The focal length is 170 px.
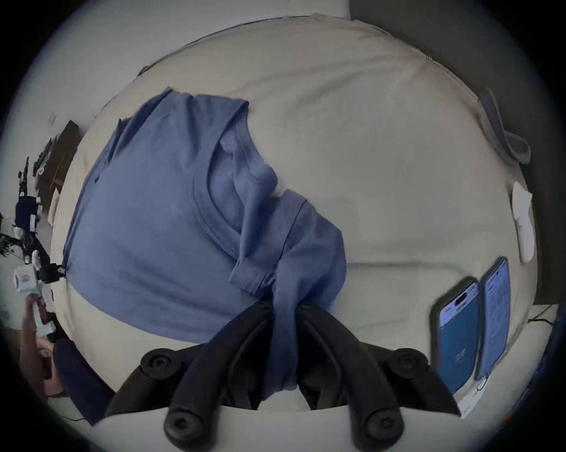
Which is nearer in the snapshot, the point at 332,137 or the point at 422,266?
the point at 422,266

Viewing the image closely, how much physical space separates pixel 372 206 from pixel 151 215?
0.754 feet

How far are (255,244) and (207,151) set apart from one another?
11.0 centimetres

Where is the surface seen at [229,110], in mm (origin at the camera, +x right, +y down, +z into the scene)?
(-63, -137, 161)

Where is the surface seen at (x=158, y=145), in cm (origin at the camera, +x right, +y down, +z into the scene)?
(-16.9, -11.0, 17.0)

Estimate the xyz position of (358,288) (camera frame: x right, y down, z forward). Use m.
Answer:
(0.060, 0.050, 0.119)

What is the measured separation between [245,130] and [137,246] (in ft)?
0.606

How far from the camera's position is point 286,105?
0.162 m

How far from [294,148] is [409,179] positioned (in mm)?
115

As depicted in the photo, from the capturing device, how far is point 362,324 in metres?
0.113

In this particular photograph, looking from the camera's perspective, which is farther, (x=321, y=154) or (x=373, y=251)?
(x=321, y=154)

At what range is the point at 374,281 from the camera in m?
0.118

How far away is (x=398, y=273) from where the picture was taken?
0.115m

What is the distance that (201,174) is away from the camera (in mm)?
146

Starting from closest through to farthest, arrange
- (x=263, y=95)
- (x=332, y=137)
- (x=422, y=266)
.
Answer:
(x=422, y=266), (x=332, y=137), (x=263, y=95)

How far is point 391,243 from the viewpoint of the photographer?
120 mm

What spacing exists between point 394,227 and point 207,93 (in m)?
0.311

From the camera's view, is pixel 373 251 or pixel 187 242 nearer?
pixel 373 251

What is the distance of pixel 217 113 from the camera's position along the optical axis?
0.537 feet

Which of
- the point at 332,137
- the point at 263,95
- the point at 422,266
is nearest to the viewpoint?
the point at 422,266

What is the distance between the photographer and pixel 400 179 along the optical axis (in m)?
0.127

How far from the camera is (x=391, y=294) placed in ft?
0.370

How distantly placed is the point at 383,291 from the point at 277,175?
135 mm
